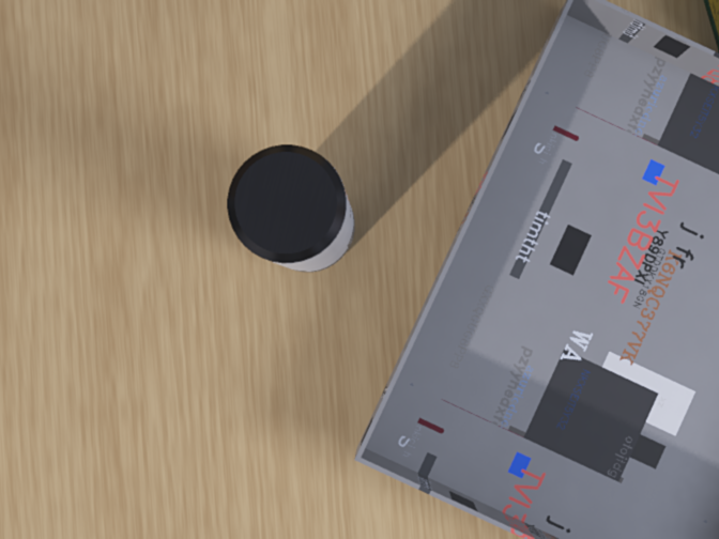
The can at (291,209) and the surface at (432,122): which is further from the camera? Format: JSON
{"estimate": "surface at (432,122)"}

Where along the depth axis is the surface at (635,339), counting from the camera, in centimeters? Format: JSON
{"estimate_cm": 56.3}

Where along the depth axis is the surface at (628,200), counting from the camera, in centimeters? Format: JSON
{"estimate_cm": 56.6}

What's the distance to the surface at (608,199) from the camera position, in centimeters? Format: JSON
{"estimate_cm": 56.6}

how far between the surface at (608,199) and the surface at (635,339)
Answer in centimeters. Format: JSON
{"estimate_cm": 8.2}

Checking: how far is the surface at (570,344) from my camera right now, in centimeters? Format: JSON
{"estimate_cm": 56.4}

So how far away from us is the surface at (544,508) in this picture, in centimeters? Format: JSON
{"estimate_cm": 56.1}

